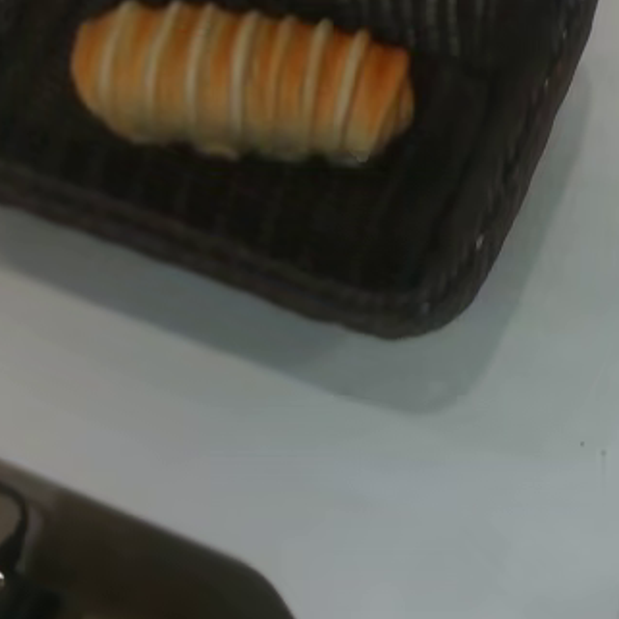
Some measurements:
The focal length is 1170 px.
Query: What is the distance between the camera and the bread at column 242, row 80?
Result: 49 cm
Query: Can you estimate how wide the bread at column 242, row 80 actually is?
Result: 6 cm
